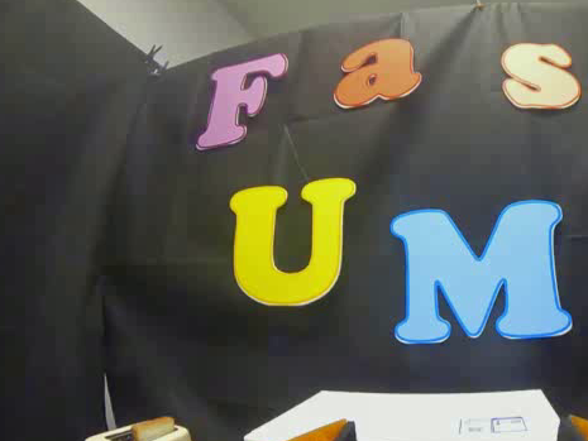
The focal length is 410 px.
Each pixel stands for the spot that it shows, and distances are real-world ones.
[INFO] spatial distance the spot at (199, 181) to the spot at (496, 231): 76 cm
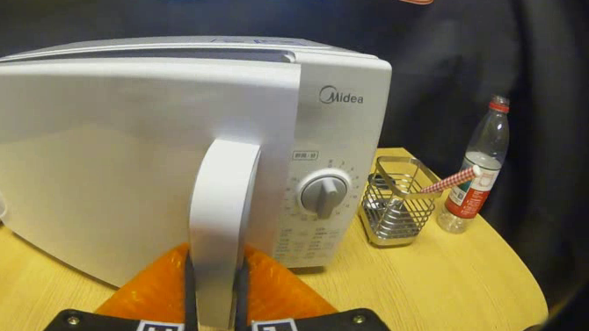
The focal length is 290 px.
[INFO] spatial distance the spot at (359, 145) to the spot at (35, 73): 23 cm
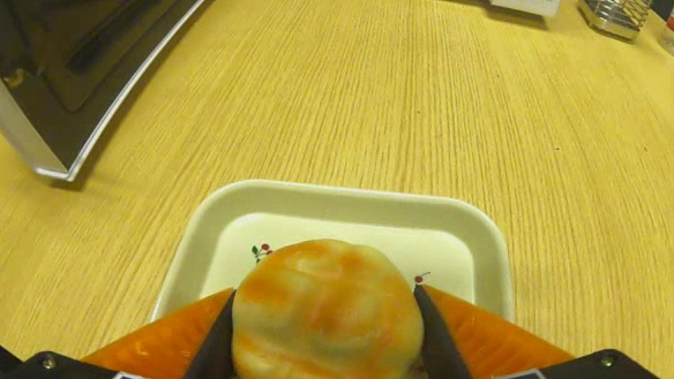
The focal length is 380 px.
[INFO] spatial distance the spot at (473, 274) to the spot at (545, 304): 5 cm
